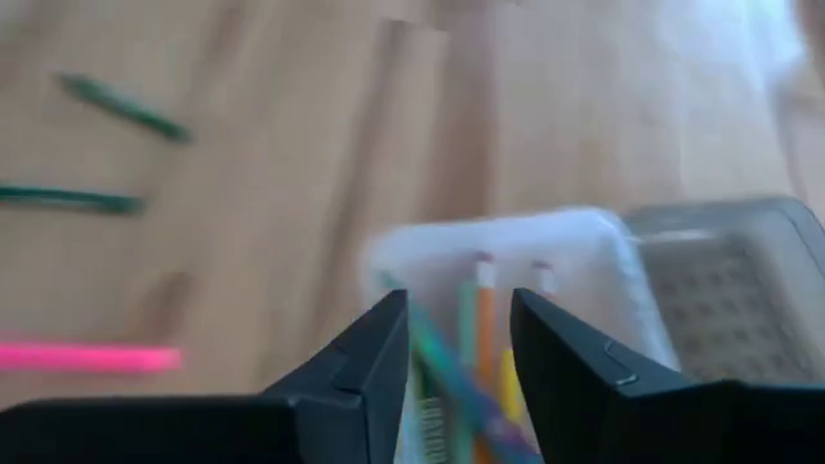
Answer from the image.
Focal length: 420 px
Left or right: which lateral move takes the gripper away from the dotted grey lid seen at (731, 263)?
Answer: left
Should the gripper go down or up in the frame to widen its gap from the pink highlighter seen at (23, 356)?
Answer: up
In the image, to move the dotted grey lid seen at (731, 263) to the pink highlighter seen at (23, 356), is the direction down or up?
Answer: down
